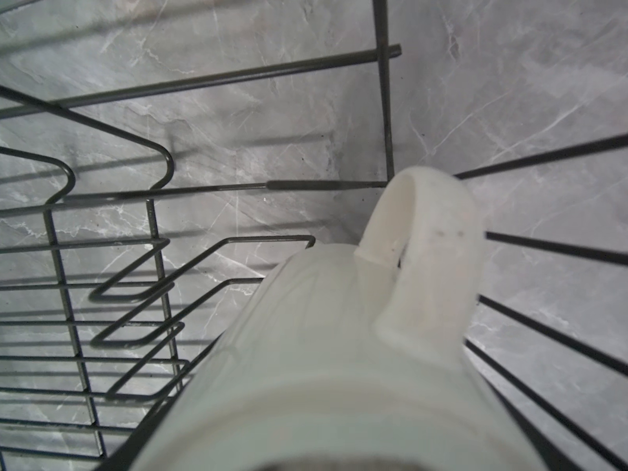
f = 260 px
Operator: Depth-wise, which is further back, pixel x=108, y=150 or pixel x=32, y=425?
Robot: Pixel x=32, y=425, I'd say.
Operator: Depth-wise, which is further back, pixel x=550, y=179 or pixel x=53, y=48?
Robot: Pixel x=53, y=48, I'd say.
Operator: Please estimate how far pixel x=108, y=150 lies from pixel x=32, y=425. In centimeters, please.
Robot: 24 centimeters or so.
